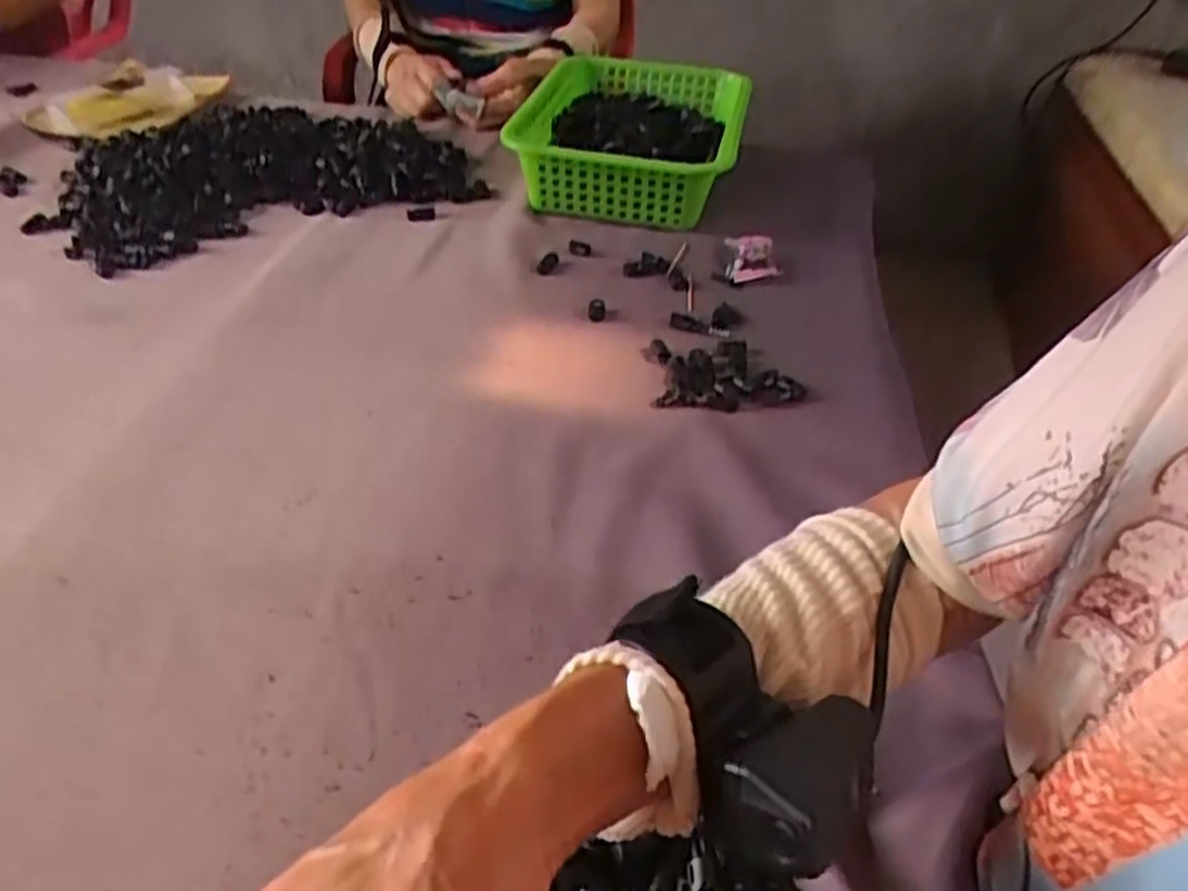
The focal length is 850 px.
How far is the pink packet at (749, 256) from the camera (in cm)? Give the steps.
Opposite edges: (724, 273), (780, 273)
Real size ~ 5.1 cm
Apparent size = 780 - 724 = 56 px
Distance from the camera = focal length * real size / apparent size = 850 * 5.1 / 56 = 77.4 cm
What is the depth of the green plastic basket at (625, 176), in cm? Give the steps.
Opposite edges: (499, 138), (742, 138)
Real size ~ 26.3 cm
Apparent size = 742 - 499 = 243 px
Distance from the camera = focal length * real size / apparent size = 850 * 26.3 / 243 = 92.0 cm
